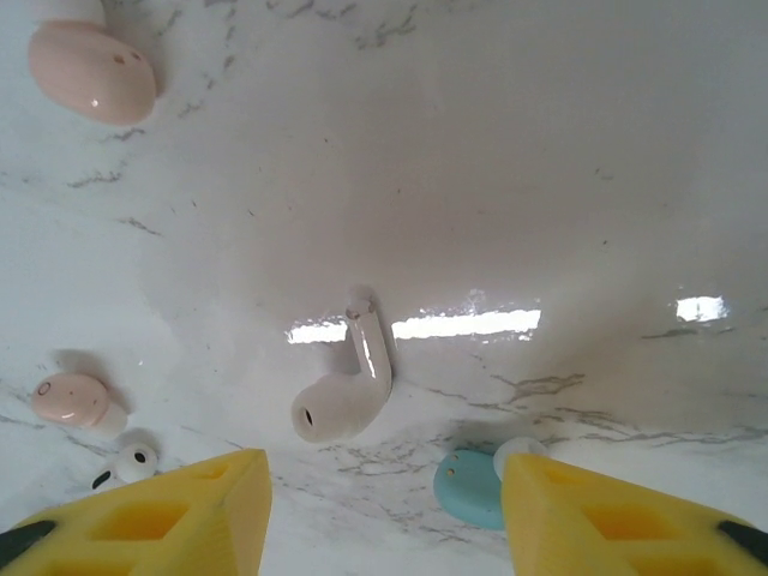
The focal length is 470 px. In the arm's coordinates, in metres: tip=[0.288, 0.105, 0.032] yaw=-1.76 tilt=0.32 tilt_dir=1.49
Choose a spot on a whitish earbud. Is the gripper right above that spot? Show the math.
Whitish earbud: at (340, 405)
Spot straight below the gripper: (417, 400)
Offset right in the picture ≈ -0.014 m
Offset up in the picture ≈ 0.009 m
Picture right, in the arm's axes = (cos(yaw), sin(yaw)) = (cos(-1.76), sin(-1.76)) = (-0.188, -0.982)
Picture up, in the arm's axes = (-sin(yaw), cos(yaw)) = (0.982, -0.188)
Move = offset right · picture right + offset up · picture up = -0.014 · (-0.188, -0.982) + 0.009 · (0.982, -0.188) = (0.011, 0.012) m
New position = tip + move = (0.288, 0.105) + (0.011, 0.012) = (0.299, 0.117) m
Length of the move = √(0.011² + 0.012²) = 0.016 m
Lined up (within 0.02 m)? 0.016 < 0.02, so yes
